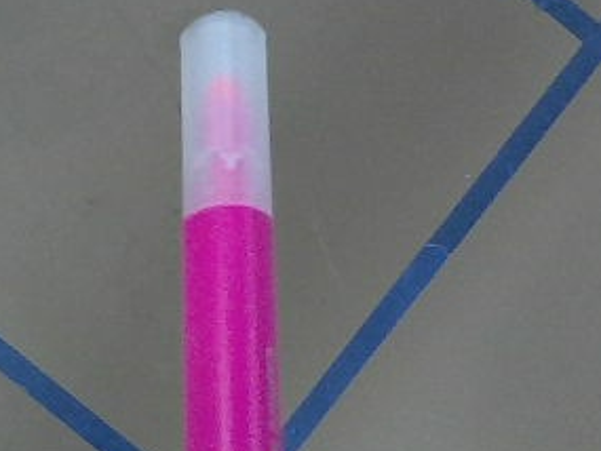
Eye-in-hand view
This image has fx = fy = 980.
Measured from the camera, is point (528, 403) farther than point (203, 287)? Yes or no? Yes.
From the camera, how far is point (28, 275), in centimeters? 37.5 cm.
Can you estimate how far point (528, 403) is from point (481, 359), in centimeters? 2.6 cm.
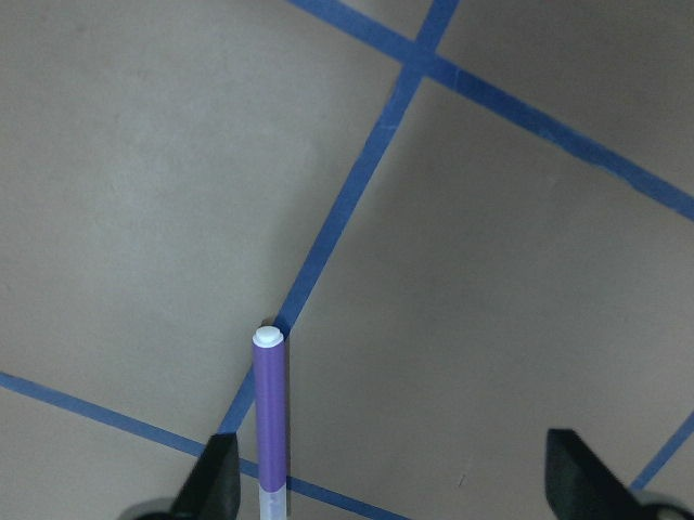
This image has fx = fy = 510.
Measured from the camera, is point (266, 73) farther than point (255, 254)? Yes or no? No.
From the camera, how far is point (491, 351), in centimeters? 27.6 cm.
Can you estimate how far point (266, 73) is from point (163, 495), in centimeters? 25.5 cm.
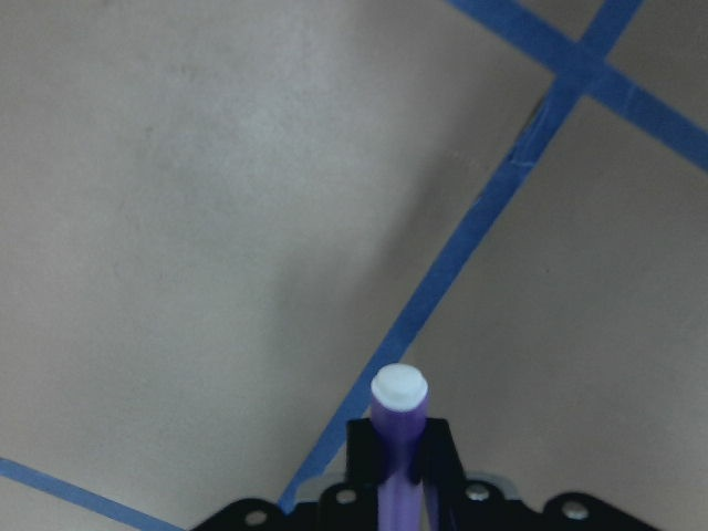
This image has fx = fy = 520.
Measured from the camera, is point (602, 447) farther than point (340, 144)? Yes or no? Yes.
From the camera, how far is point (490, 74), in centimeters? 15.4 cm.
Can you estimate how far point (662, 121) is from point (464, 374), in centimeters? 10.8 cm.
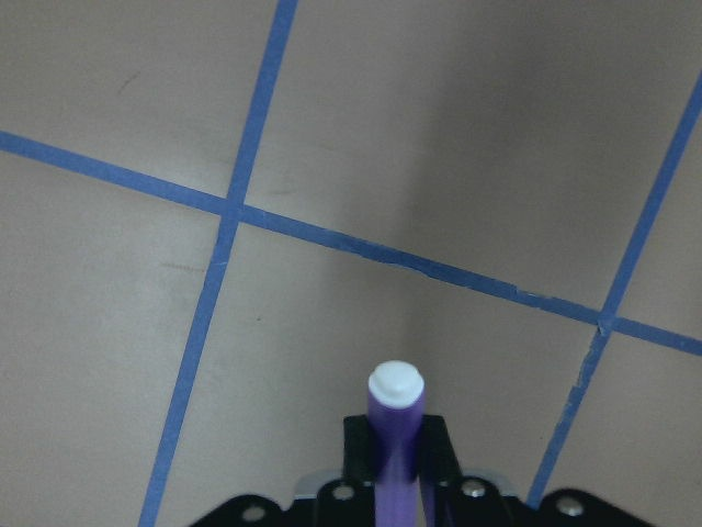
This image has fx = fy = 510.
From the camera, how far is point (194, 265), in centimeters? 29.1 cm.
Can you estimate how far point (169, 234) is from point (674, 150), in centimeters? 29.2 cm.
